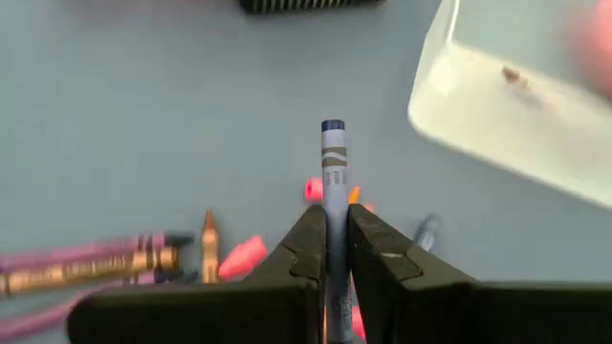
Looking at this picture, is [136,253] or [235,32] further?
[235,32]

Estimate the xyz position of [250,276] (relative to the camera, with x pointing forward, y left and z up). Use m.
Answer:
(0.062, 0.011, -0.021)

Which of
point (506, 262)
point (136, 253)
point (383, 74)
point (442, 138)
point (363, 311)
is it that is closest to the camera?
point (363, 311)

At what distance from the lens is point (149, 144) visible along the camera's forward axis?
0.18 m

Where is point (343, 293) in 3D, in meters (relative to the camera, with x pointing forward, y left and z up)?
(0.096, -0.013, -0.038)

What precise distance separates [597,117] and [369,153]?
0.668 ft

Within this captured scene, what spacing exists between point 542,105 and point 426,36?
0.351 feet

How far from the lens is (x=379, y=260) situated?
0.07 m

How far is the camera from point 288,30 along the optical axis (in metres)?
0.24

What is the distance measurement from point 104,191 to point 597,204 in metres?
0.31

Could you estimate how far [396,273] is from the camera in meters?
0.06

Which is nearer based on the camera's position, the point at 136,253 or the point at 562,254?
the point at 136,253

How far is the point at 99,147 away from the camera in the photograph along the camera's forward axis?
0.576ft

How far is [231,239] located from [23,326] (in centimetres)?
9.1

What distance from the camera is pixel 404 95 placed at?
0.23 meters

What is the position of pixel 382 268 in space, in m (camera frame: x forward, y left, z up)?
(0.067, -0.017, -0.021)

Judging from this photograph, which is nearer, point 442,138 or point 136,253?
point 136,253

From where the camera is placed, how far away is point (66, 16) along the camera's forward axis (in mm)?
216

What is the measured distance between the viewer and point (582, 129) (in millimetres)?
241

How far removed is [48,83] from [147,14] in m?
0.08

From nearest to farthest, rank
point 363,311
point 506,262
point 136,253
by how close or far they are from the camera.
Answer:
point 363,311
point 136,253
point 506,262

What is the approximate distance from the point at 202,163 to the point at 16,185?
0.09 metres

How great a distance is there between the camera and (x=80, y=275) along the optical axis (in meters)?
0.14
